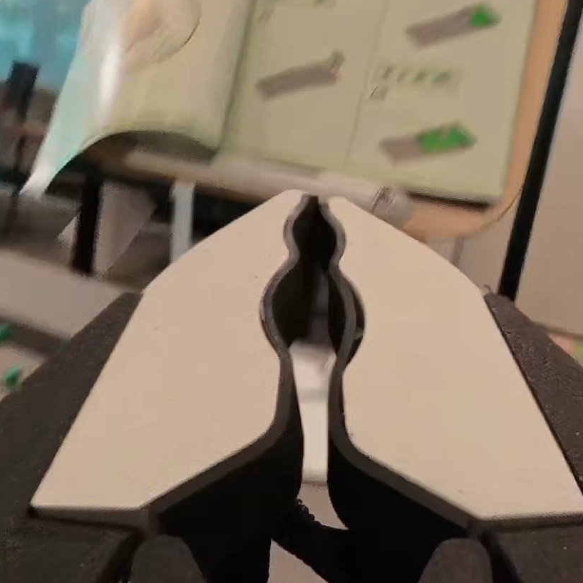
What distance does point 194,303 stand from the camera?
0.309 feet

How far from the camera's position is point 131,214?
2.75 metres

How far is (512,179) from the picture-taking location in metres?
0.34

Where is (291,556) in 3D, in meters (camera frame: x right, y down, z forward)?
(0.001, 0.124, 0.285)

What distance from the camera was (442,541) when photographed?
0.217 ft

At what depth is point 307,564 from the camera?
0.28 meters

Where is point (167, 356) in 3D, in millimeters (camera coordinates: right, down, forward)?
(-18, 9, 85)

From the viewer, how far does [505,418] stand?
2.94 inches

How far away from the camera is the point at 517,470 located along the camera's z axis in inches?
2.70

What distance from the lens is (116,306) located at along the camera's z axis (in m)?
0.09

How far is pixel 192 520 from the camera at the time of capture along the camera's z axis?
68 millimetres
